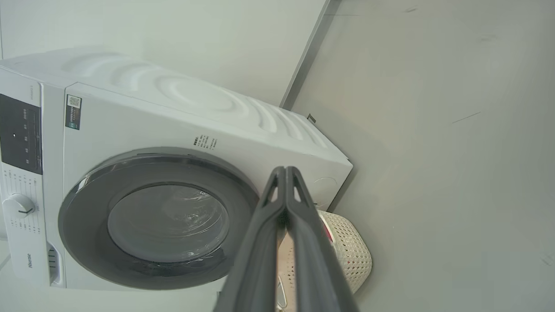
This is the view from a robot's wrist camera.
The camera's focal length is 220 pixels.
closer: pixel (113, 271) or pixel (461, 158) - Pixel (461, 158)
distance camera to pixel (386, 236) - 52.7 centimeters
farther from camera (pixel (490, 42) vs pixel (347, 149)) - Pixel (347, 149)
measured depth of pixel (393, 143) - 59.5 centimeters
